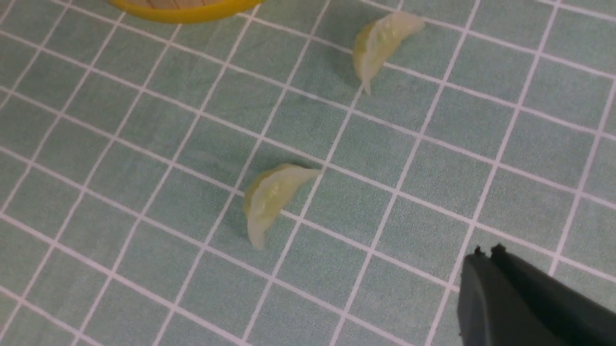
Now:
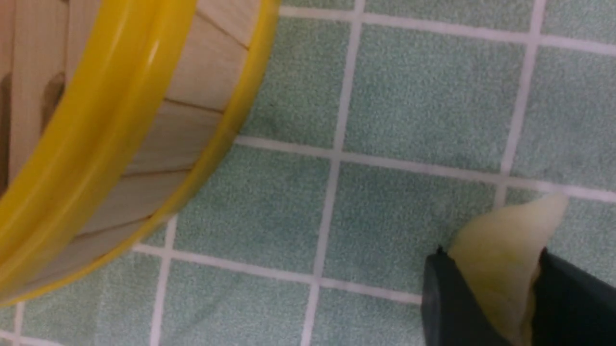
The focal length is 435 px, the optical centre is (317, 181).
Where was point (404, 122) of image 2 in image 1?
out of view
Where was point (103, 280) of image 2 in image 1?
[219, 26]
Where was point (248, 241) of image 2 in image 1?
[288, 21]
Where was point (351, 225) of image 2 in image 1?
[334, 22]
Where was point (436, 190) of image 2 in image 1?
[373, 14]
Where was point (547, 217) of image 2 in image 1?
[415, 29]
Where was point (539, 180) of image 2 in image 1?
[416, 18]
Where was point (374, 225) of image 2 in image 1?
[344, 24]
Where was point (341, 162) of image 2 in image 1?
out of view
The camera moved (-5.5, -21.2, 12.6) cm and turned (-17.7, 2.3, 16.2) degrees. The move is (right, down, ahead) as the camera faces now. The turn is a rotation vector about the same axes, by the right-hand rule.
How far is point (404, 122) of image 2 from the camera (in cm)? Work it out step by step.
Same point in image 1: out of view, so can't triangulate
Depth by eye ≈ 13.2 cm
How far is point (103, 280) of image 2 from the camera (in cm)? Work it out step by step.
Same point in image 1: (219, 26)
Lens distortion: small
Without the rotation = (219, 26) rotated by (17.7, -2.3, -16.2) degrees = (114, -106)
Shift in y = -106 - 280 = -386 px
Pixels from centre = -106 - 181 = -287 px
Depth = (focal length * move down - pixels from centre * move ahead) / shift = (435 * (-21.2) - (-287) * 12.6) / (-386) = (-9222 - (-3616.2)) / (-386) = -5605.8 / (-386) = 14.5 cm
